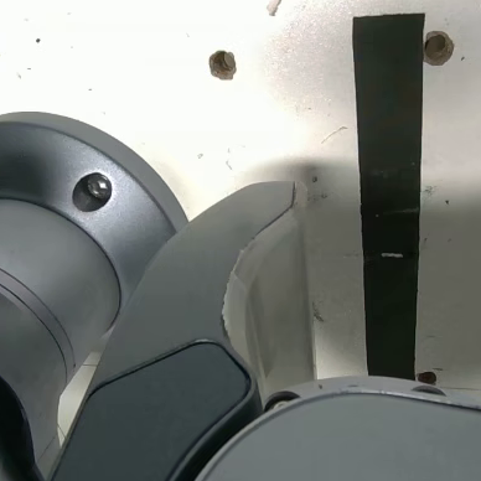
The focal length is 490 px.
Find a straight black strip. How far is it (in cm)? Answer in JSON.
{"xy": [387, 41], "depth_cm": 13.9}
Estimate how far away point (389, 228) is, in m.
0.171
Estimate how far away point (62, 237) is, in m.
0.159
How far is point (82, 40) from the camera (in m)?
0.152
